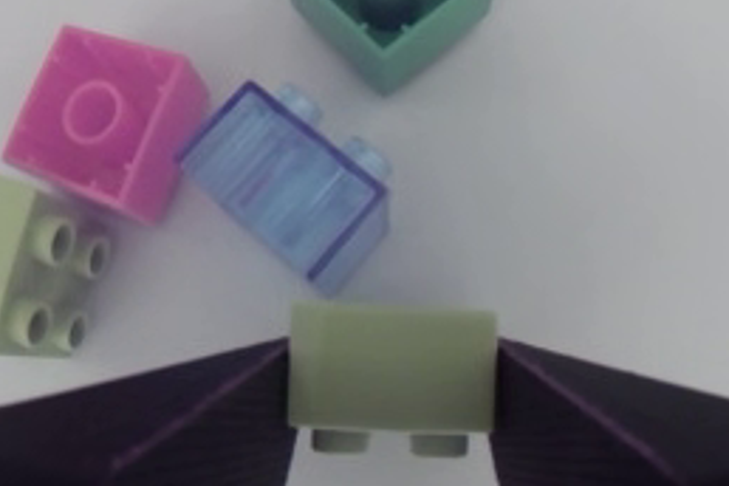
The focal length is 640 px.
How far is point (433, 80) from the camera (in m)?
0.14
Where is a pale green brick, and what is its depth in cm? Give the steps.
Location: (394, 377)
Edges: (391, 430), (395, 305)
Span in the image = sqrt((395 - 391)**2 + (430 - 305)**2) = 125 px
True span ~ 1.8 cm
Depth = focal length * true span / span in the image = 640 * 1.8 / 125 = 9.2 cm
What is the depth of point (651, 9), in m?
0.14
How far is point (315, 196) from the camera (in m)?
0.10
